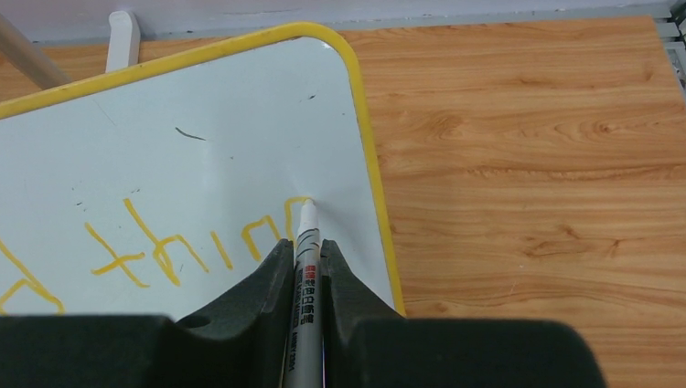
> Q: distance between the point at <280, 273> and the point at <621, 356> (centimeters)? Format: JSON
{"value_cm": 34.0}
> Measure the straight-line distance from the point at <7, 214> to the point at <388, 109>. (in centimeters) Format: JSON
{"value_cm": 34.6}
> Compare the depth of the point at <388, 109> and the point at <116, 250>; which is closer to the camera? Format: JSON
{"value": "point at <116, 250>"}
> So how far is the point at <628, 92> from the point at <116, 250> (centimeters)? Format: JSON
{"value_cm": 49.2}
